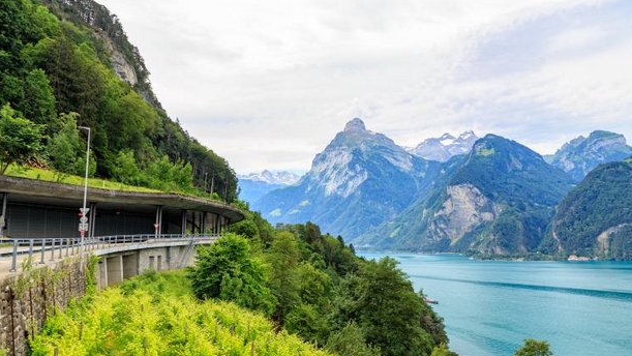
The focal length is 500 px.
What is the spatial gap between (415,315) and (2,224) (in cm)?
3977

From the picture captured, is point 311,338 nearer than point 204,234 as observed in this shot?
Yes

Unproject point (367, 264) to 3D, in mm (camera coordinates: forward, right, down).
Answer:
(56766, 5914, 9873)

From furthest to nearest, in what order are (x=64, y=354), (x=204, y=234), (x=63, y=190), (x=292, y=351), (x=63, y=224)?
(x=204, y=234), (x=63, y=224), (x=63, y=190), (x=292, y=351), (x=64, y=354)

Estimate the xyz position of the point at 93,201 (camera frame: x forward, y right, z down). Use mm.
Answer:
(54085, -24213, 2530)

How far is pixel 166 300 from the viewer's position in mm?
32784

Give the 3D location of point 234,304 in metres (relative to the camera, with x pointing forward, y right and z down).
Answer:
(38.40, -6.32, 9.80)

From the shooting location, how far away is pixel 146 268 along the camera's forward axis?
50009mm

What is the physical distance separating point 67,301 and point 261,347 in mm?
10266

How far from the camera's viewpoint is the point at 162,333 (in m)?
23.8

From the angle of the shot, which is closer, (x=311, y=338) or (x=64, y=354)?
(x=64, y=354)

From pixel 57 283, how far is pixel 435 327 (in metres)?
67.6

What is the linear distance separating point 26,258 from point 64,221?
44.9m

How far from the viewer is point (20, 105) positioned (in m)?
66.6

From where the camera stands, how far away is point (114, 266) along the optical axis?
143ft

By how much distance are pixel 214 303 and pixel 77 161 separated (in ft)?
156

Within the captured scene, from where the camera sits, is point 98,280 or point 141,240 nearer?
point 98,280

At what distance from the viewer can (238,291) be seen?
4140cm

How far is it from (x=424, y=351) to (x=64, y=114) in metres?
59.5

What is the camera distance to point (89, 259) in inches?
1247

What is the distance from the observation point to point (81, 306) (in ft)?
83.4

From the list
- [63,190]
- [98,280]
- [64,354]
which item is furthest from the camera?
[63,190]

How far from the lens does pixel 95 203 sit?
54960 millimetres
